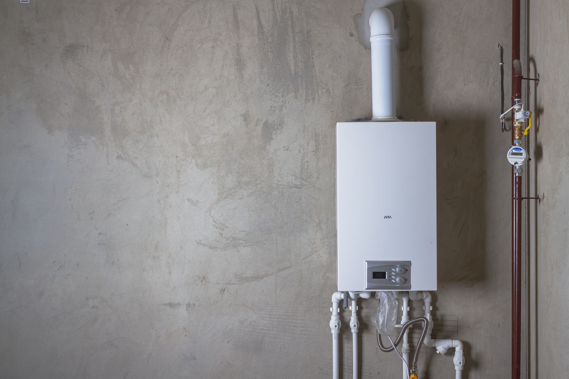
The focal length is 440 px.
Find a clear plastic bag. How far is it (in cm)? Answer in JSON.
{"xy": [385, 312], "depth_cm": 190.0}
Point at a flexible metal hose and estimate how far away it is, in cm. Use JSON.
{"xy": [402, 335], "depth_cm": 188.4}
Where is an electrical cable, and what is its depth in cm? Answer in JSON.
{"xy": [501, 81], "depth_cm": 197.3}
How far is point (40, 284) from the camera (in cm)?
204.9
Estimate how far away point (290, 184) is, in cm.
202.3
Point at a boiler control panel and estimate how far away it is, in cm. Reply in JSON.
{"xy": [388, 275], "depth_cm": 174.0}
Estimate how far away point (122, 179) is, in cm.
204.3
